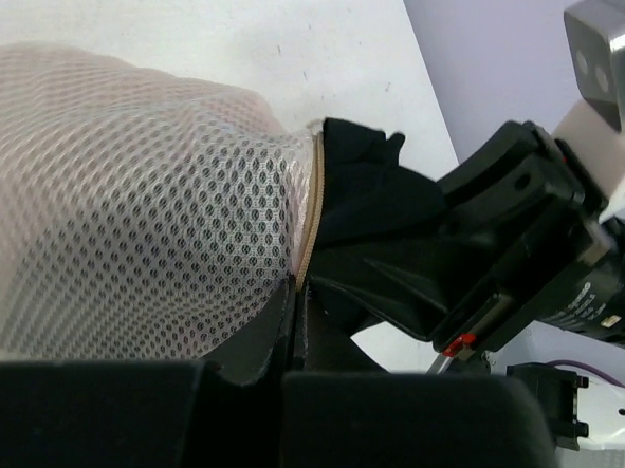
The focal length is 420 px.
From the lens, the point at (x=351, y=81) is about 0.476 m away.
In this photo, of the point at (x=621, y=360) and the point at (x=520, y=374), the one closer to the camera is the point at (x=520, y=374).
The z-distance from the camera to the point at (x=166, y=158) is 0.148 m.
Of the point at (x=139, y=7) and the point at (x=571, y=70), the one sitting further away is the point at (x=571, y=70).
